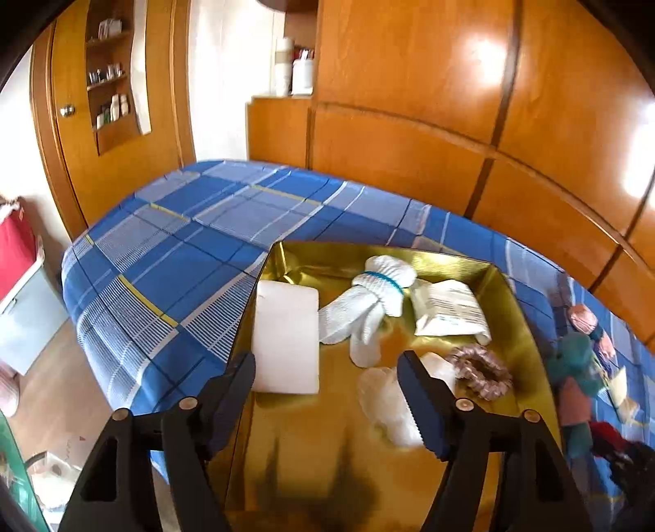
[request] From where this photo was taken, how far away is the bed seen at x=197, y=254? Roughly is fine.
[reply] That's 32cm.
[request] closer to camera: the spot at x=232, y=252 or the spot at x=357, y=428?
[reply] The spot at x=357, y=428 is closest.
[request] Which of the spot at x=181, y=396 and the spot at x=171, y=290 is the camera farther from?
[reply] I'd go with the spot at x=171, y=290.
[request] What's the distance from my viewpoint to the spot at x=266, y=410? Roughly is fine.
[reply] Close to 19cm.
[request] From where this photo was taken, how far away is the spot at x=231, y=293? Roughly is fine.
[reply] Around 27cm.
